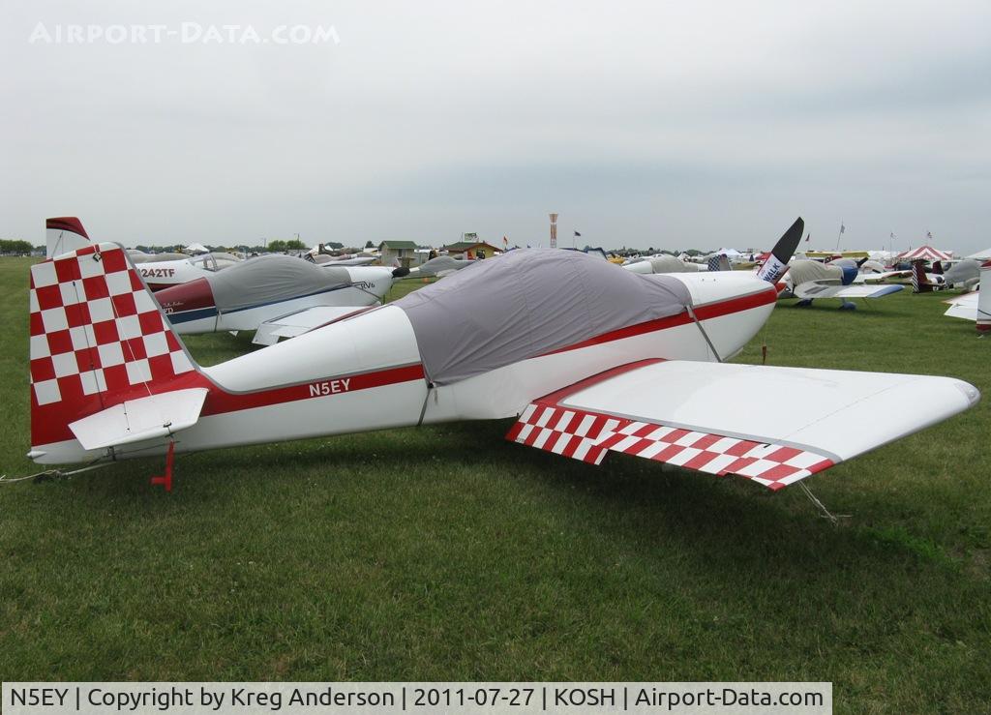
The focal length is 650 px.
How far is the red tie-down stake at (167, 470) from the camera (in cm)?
401.2
